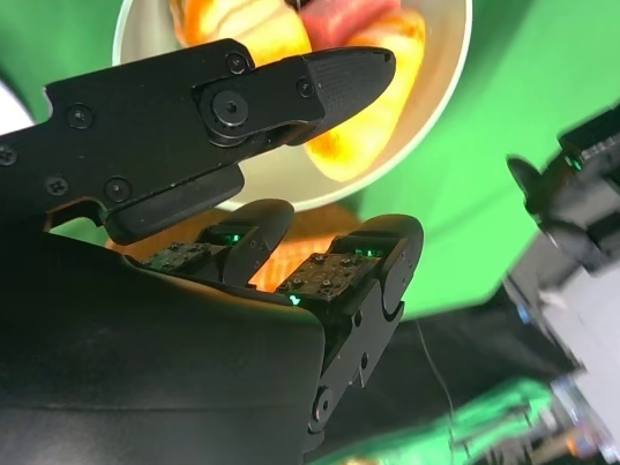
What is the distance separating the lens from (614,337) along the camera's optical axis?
2.10 meters

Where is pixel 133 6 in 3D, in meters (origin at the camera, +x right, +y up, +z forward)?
(-0.079, 0.101, 0.200)

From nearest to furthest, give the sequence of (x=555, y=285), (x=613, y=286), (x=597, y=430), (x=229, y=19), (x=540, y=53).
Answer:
(x=229, y=19)
(x=540, y=53)
(x=597, y=430)
(x=613, y=286)
(x=555, y=285)

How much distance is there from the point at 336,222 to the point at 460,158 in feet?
0.56

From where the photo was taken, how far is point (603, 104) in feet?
1.56

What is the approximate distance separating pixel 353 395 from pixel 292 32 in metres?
0.84

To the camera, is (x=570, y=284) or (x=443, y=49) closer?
(x=443, y=49)

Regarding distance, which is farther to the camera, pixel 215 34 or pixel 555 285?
pixel 555 285

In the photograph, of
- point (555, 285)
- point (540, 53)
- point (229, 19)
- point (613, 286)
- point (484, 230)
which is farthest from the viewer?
point (555, 285)

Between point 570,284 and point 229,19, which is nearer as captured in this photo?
point 229,19

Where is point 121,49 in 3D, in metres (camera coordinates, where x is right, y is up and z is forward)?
(-0.088, 0.086, 0.211)

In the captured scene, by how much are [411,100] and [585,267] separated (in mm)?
171

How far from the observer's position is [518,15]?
0.37 m

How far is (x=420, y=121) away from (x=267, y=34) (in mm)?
127

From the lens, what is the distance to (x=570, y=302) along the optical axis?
7.646ft

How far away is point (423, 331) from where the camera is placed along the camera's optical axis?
1038 mm

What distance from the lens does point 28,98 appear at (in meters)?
0.30

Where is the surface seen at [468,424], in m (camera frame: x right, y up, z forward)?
(0.342, -0.415, 0.956)

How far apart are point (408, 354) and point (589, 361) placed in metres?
1.80

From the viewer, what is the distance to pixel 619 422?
2.13 metres

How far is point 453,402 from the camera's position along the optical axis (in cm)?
93.2

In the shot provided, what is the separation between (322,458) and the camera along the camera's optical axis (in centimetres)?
83.7

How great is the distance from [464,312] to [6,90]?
1020mm
